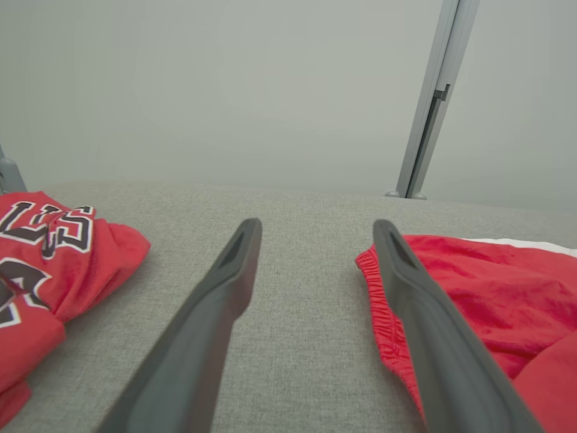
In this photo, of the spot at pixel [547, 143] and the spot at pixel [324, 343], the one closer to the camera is the spot at pixel [324, 343].
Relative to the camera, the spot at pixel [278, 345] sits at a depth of 8.1 in.
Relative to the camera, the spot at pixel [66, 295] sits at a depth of 7.8 in.
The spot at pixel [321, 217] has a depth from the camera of 14.1 in.
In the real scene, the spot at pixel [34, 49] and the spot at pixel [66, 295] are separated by 27.7 in, point to point.
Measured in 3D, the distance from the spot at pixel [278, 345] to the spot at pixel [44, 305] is 5.7 in.
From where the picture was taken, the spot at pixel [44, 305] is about 7.5 in away.
